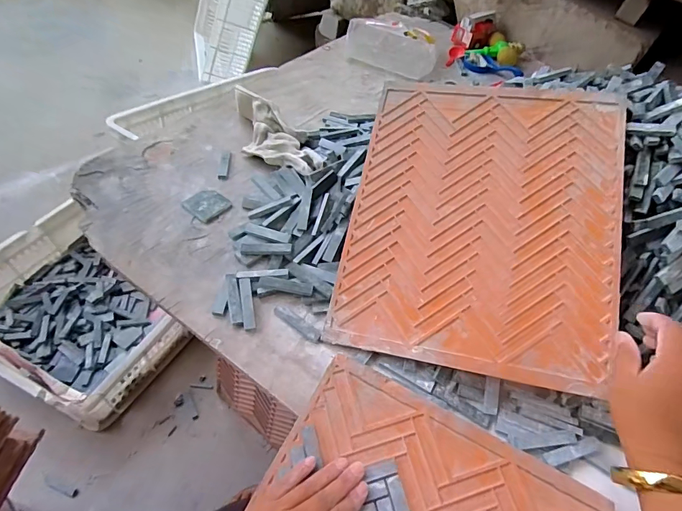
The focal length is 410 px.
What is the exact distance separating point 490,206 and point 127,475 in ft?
2.48

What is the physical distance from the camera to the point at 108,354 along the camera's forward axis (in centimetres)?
79.8

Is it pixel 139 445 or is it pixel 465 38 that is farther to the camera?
pixel 465 38

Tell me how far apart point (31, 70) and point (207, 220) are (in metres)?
1.06

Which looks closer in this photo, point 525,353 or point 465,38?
point 525,353

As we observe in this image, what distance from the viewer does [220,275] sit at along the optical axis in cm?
48.9

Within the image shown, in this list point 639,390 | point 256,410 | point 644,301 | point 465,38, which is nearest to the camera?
point 639,390

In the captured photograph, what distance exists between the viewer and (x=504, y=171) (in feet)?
1.55

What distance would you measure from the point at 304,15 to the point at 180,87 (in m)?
0.67

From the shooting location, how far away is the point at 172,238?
0.51 meters

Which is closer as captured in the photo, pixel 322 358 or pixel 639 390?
pixel 639 390

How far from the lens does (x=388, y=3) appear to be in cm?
108.3

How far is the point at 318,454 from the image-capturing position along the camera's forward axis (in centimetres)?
39.1

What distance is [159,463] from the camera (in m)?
0.76

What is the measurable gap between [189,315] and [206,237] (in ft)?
0.35

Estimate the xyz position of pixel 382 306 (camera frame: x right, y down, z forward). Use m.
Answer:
(0.047, 0.058, 0.461)

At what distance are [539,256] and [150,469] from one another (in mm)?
749

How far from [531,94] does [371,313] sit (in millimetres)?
332

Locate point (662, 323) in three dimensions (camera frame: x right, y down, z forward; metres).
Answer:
(0.270, 0.057, 0.335)

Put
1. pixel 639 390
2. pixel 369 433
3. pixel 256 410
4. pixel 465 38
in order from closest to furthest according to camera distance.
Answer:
pixel 639 390, pixel 369 433, pixel 256 410, pixel 465 38

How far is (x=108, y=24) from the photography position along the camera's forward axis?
1.42 meters

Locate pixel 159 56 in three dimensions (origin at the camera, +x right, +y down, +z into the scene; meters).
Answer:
(-0.617, -0.679, 1.427)

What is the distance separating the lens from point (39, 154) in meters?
1.13
